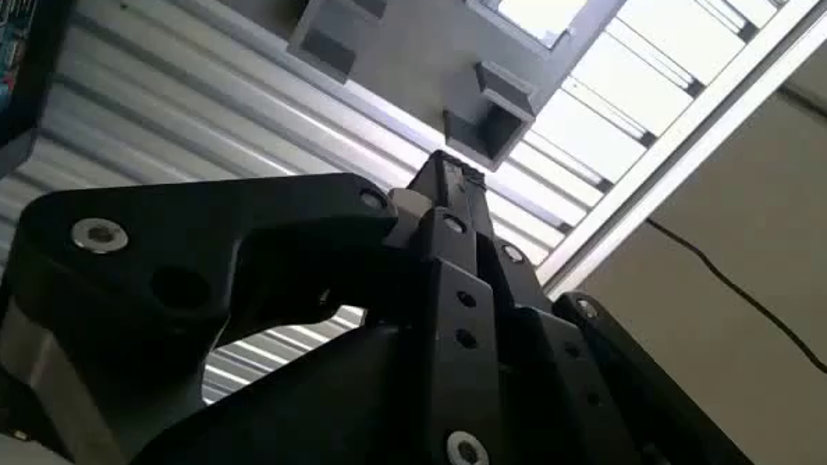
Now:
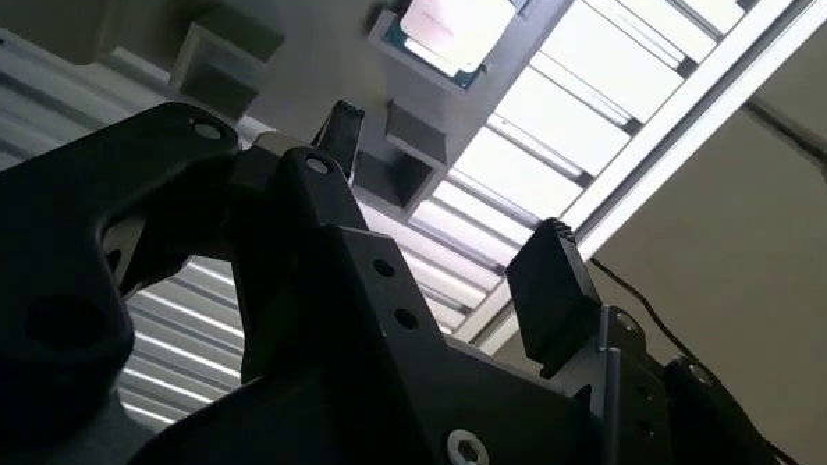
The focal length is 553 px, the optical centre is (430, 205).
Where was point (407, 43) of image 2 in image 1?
[500, 7]
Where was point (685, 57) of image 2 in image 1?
[747, 23]
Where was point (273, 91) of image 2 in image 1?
[372, 53]
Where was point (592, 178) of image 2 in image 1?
[655, 138]
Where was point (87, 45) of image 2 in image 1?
out of view
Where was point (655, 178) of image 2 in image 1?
[714, 138]
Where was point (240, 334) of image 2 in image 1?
hidden
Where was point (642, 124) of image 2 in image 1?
[704, 86]
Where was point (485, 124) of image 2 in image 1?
[561, 86]
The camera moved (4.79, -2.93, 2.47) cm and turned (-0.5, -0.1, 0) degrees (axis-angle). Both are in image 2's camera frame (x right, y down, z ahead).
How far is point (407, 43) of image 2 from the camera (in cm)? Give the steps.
Match in image 1: (500, 7)
Lens distortion: small
Without the rotation = (500, 7) rotated by (0.5, 0.1, 0) degrees = (501, 1)
Shift in x = 501 − 407 = 94 px
Pixels from centre = 501 − 430 = 71 px
Depth = (focal length × move right − pixels from centre × move ahead) ÷ shift = (553 × 4.79 − 71 × 2.47) ÷ 94 = (2648.87 − 175.37) ÷ 94 = 2473.5 ÷ 94 = 26.3 cm
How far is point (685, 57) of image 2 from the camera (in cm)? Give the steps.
Match in image 1: (747, 23)
Lens distortion: small
Without the rotation = (747, 23) rotated by (0.5, 0.1, 0) degrees = (749, 17)
Shift in x = 749 − 685 = 64 px
Pixels from centre = 749 − 430 = 319 px
Depth = (focal length × move right − pixels from centre × move ahead) ÷ shift = (553 × 4.79 − 319 × 2.47) ÷ 64 = (2648.87 − 787.93) ÷ 64 = 1860.94 ÷ 64 = 29.1 cm
